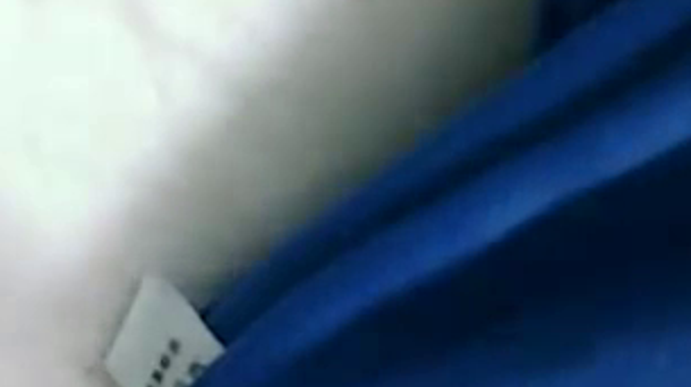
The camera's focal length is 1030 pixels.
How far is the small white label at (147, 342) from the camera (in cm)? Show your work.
Real size ≈ 1.1 cm
Endpoints: (121, 322), (197, 380)
Apparent size = sqrt((197 - 121)^2 + (380 - 322)^2) = 96 px
Depth = focal length * real size / apparent size = 1030 * 1.1 / 96 = 11.8 cm
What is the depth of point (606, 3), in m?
0.101
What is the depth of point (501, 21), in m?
0.105
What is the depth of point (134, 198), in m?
0.113
